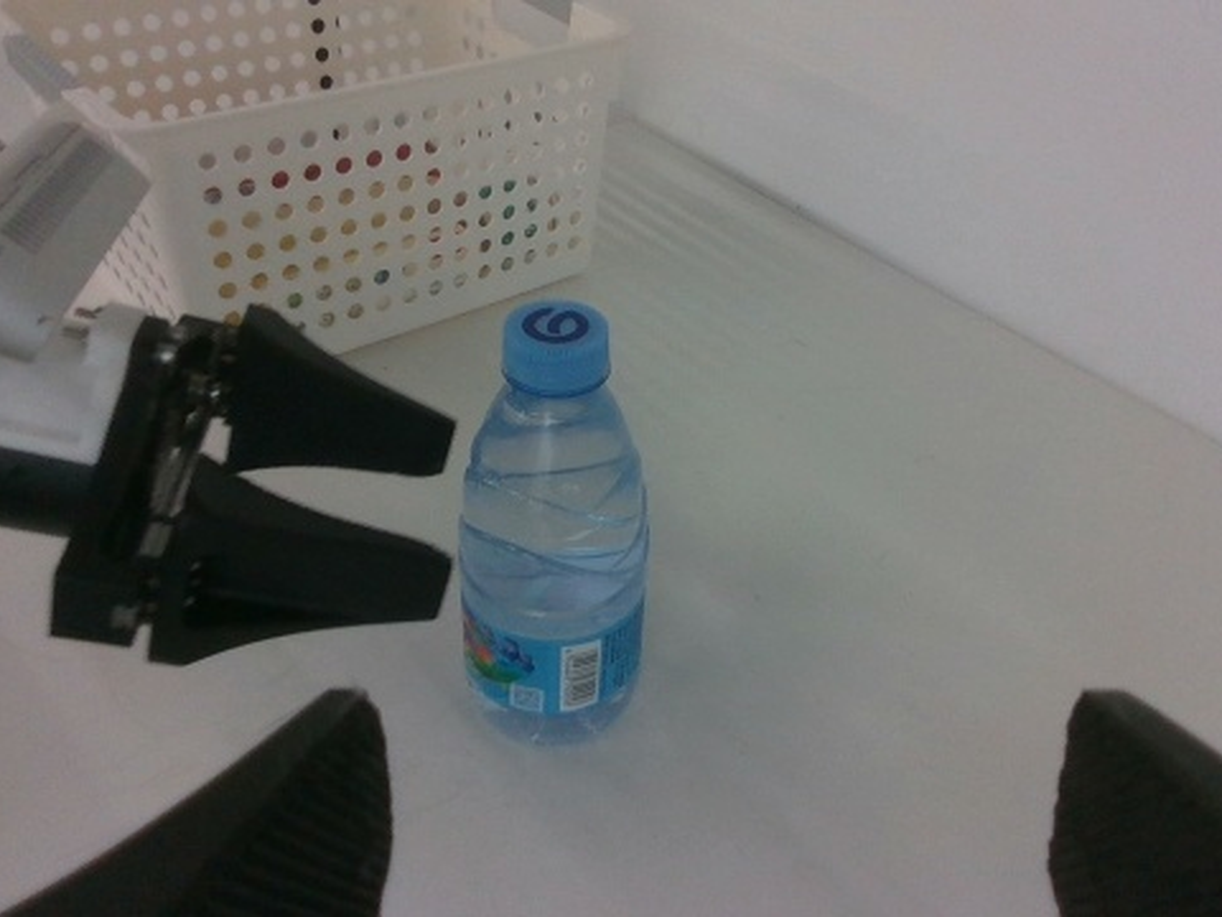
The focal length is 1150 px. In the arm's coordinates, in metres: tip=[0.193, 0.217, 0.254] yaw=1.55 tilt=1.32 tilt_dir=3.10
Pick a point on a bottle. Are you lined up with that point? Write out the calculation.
Bottle: pixel (556, 533)
Spot straight below the gripper: below the image
Error right in the image ≈ -0.030 m
Error up in the image ≈ 0.195 m
Image right, in the arm's axes = (cos(yaw), sin(yaw)) = (cos(1.55), sin(1.55)) = (0.021, 1.000)
Image up, in the arm's axes = (-sin(yaw), cos(yaw)) = (-1.000, 0.021)
Move = error right * image right + error up * image up = -0.030 * (0.021, 1.000) + 0.195 * (-1.000, 0.021) = (-0.196, -0.026) m
Target = tip + move = (0.193, 0.217) + (-0.196, -0.026) = (-0.003, 0.191) m
Length of the move = sqrt((-0.196)^2 + (-0.026)^2) = 0.198 m
Lined up (within 0.02 m)? 0.198 >= 0.02, so no
